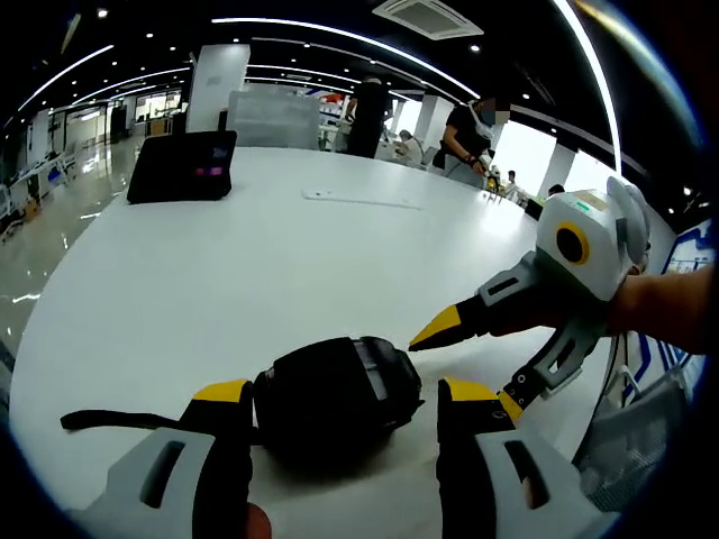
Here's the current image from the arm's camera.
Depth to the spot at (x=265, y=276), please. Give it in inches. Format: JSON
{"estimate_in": 10}
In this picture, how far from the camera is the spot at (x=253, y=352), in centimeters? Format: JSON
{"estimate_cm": 18}
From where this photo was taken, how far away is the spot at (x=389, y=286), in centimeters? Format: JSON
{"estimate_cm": 29}
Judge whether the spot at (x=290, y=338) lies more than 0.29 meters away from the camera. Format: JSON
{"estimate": false}
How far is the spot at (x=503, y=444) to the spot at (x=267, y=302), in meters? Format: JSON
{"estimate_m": 0.22}
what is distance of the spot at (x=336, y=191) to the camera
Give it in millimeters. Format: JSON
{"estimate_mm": 541}
